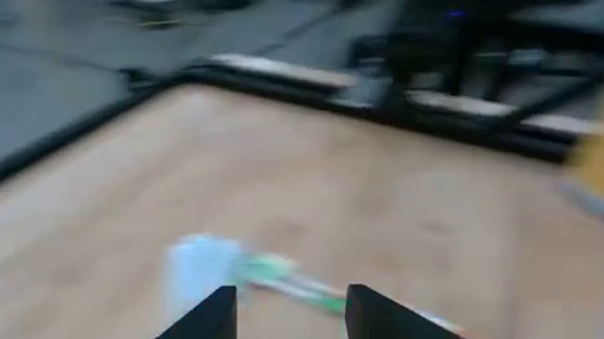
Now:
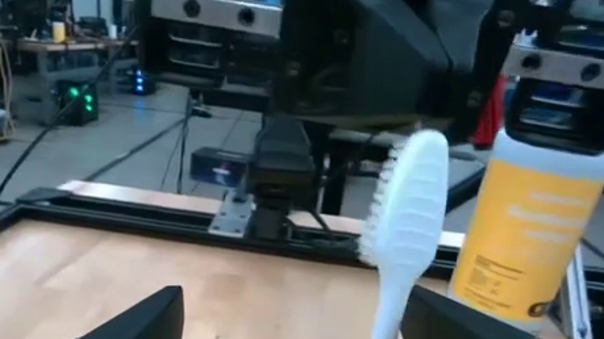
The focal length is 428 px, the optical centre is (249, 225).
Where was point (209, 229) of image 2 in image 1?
[342, 99]
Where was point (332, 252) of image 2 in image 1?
[451, 129]
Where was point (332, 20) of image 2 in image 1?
out of view
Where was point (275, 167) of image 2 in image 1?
[410, 39]
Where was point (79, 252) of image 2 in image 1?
[229, 110]
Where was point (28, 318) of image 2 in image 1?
[190, 151]
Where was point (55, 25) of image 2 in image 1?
out of view
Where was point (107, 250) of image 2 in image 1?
[251, 110]
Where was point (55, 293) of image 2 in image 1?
[210, 137]
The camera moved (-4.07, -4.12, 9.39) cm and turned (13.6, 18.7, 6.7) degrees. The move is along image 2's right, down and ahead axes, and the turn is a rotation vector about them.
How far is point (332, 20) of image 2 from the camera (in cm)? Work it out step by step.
Match in image 1: out of view, so can't triangulate
Estimated depth ≈ 13.6 cm
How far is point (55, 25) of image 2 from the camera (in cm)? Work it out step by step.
Match in image 1: out of view, so can't triangulate
Estimated depth ≈ 453.6 cm
